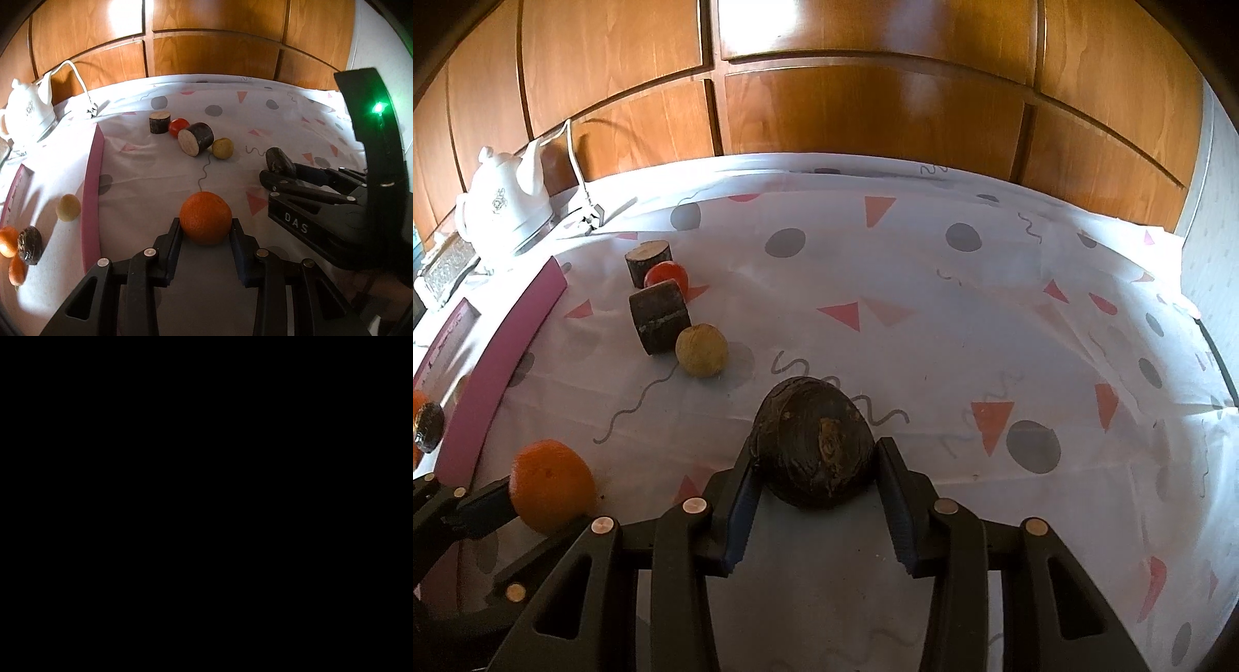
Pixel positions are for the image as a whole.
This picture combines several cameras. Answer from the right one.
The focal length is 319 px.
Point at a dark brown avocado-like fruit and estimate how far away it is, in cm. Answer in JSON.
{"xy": [813, 447], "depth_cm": 9.9}
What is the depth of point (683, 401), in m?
0.137
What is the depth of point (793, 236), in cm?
22.6
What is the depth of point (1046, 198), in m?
0.295
